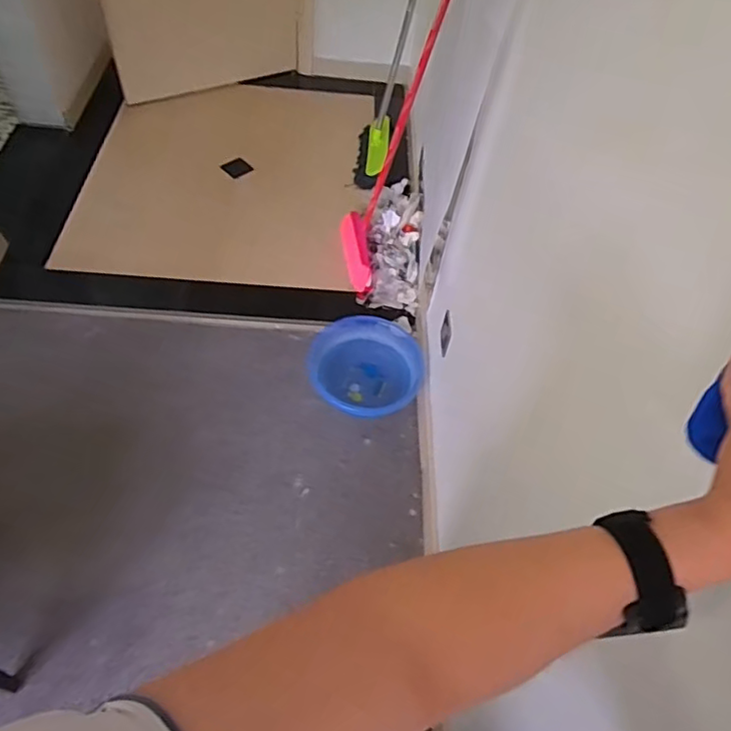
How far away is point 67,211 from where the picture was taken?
2.121 metres

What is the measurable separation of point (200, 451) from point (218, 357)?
32.2 centimetres

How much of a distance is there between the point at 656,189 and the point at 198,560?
1.215 meters

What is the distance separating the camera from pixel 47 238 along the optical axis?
1.997m

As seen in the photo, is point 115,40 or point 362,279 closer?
point 362,279

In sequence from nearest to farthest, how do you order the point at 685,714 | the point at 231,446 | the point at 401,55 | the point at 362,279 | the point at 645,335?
the point at 685,714, the point at 645,335, the point at 231,446, the point at 362,279, the point at 401,55

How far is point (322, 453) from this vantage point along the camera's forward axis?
5.173ft

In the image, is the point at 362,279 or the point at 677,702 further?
the point at 362,279

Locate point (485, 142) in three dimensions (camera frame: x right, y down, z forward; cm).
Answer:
(24.2, -45.0, 119.9)

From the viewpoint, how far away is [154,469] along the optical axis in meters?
1.556

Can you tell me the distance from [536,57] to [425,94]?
1130 mm

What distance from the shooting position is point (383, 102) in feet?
7.546

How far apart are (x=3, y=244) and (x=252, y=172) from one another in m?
0.886

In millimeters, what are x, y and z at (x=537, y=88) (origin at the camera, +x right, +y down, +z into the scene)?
(301, -486, 1042)

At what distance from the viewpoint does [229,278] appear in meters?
2.188

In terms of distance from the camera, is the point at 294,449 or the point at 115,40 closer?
the point at 294,449

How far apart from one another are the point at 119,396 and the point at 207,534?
0.530 m

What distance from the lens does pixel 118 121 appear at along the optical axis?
95.93 inches

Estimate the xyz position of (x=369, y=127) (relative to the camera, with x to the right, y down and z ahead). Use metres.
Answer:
(0.014, -0.954, 2.379)

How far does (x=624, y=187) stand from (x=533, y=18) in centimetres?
40.5

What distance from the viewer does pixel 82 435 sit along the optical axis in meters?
1.665

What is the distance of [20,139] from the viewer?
7.936 feet

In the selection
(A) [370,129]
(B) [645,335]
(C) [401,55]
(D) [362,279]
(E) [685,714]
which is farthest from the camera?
(A) [370,129]
